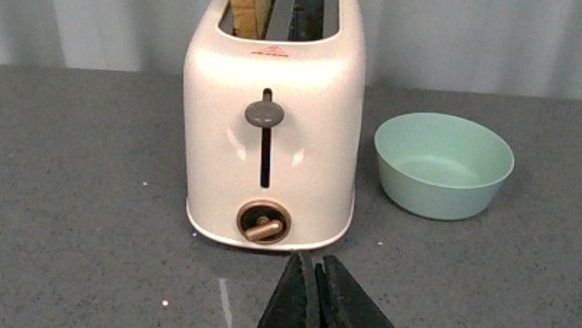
From the camera's view, relative to the mint-green bowl at x=446, y=165, the cream toaster is on the left.
the depth move for the cream toaster to reach the mint-green bowl at x=446, y=165, relative to the camera, is farther
For the cream toaster versus the mint-green bowl at x=446, y=165 in the camera frame, the vertical direction is up.
